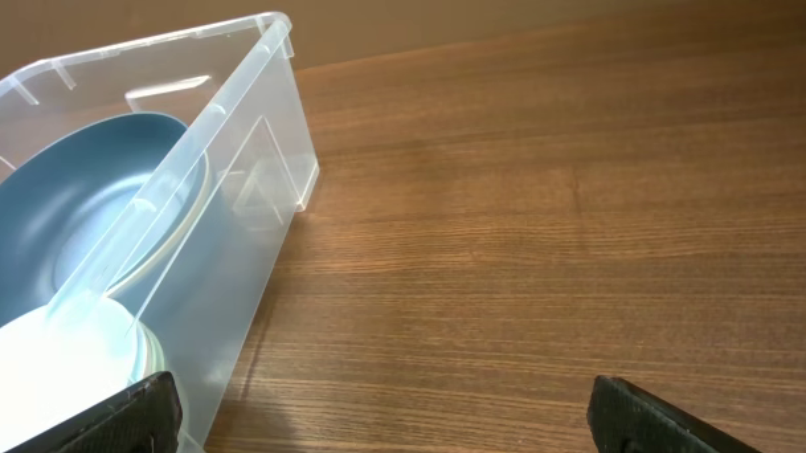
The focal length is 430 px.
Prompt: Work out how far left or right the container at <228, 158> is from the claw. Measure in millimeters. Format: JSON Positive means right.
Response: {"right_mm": -100}

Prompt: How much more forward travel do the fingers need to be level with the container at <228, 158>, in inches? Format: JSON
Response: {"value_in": 7.0}

